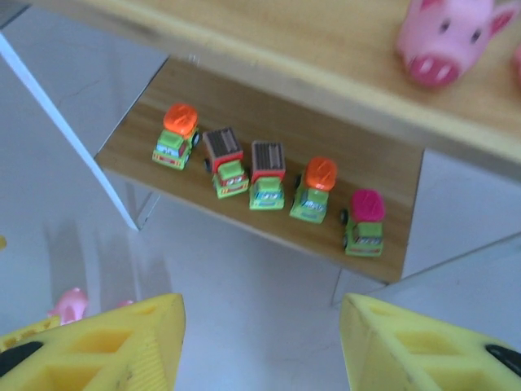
To tow the white shelf leg at [15, 63] toward the nearer side edge of the picture, do you pull it right?
[1] no [2] yes
1
Suppose the lens is sharp at the distance of the white shelf leg at [15, 63]. Is the pink pig toy at [445, 34] blurry from being in front of the focus or behind the focus?
[1] in front of the focus [2] behind the focus
1
If the white shelf leg at [15, 63] is towed to the right on screen, is it being pulled toward the pink pig toy at [445, 34]?
[1] no [2] yes
2
